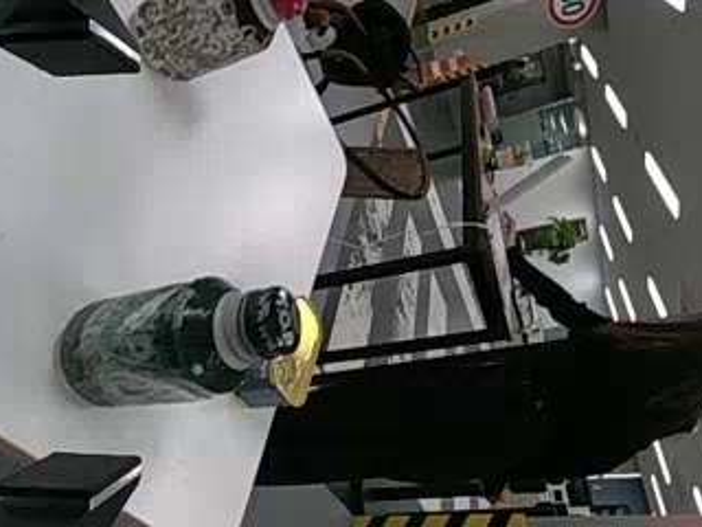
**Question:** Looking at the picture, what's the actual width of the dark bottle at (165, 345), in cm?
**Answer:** 6 cm

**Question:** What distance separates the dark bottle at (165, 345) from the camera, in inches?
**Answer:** 9 in

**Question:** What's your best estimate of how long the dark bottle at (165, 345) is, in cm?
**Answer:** 14 cm

